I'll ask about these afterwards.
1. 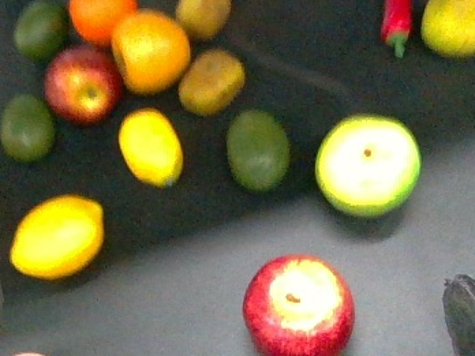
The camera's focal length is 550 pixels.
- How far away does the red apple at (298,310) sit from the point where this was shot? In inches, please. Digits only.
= 16.0
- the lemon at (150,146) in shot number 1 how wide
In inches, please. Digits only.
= 2.4
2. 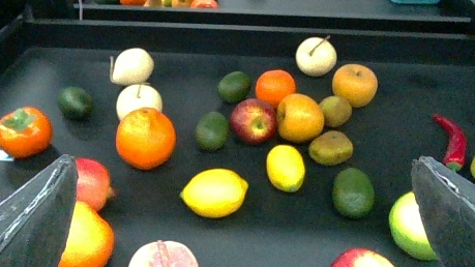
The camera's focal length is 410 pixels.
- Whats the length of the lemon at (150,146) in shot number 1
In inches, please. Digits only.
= 3.4
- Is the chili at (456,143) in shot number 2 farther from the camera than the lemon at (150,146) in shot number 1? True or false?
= true
